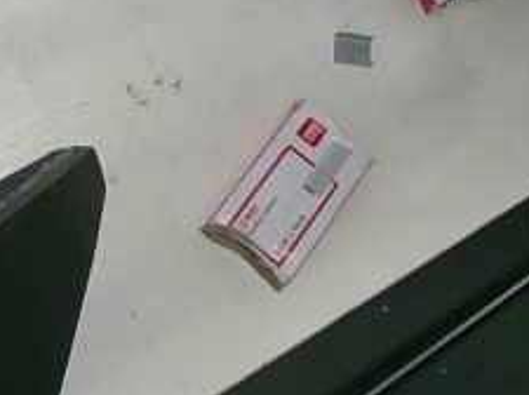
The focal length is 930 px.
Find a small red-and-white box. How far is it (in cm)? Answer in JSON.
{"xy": [283, 203], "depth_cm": 36.5}
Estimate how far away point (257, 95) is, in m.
0.387
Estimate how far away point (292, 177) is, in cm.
37.0
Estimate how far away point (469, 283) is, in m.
0.401
